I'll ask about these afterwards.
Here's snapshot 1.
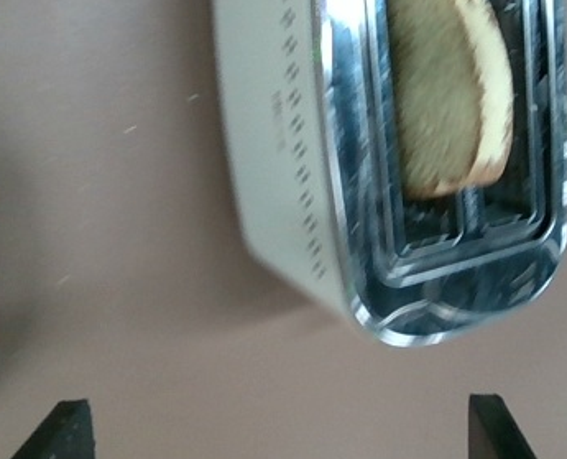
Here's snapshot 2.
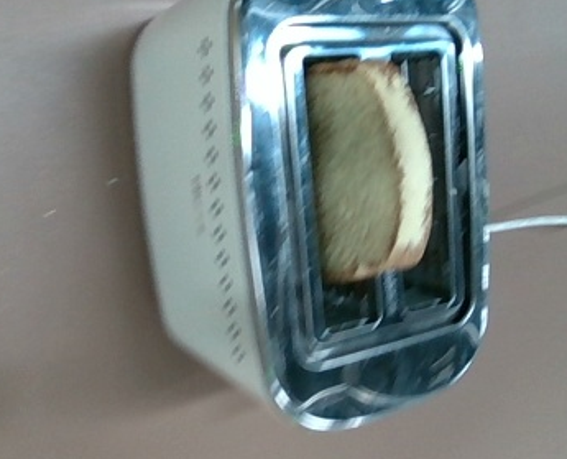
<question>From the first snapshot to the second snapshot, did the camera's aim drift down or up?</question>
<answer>up</answer>
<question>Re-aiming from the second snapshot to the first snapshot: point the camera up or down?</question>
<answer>down</answer>
